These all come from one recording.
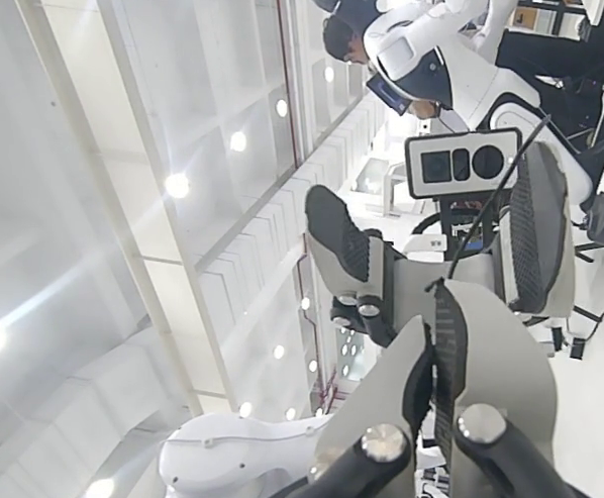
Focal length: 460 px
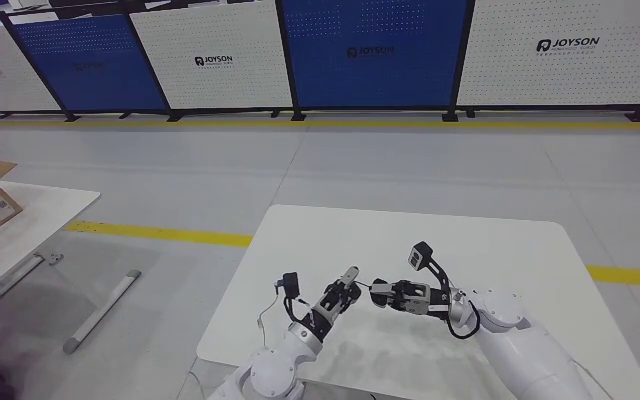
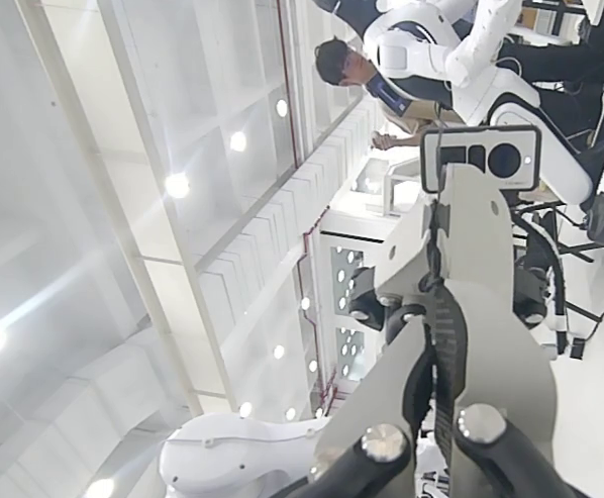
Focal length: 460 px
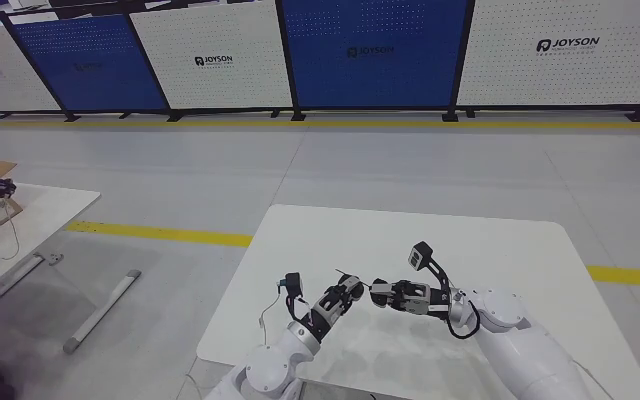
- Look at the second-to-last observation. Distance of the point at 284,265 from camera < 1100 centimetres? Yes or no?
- Yes.
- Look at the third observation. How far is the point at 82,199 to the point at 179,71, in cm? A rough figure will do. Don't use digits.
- One hundred twenty-one centimetres.
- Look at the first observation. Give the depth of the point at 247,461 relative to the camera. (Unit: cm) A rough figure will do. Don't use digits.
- Fifty-five centimetres.
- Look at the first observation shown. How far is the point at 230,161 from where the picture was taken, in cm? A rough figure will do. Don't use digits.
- Four hundred seventy-six centimetres.
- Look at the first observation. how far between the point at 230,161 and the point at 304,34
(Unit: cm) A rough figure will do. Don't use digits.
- One hundred fifty-two centimetres.
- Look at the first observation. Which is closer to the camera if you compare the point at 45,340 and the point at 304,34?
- The point at 45,340.
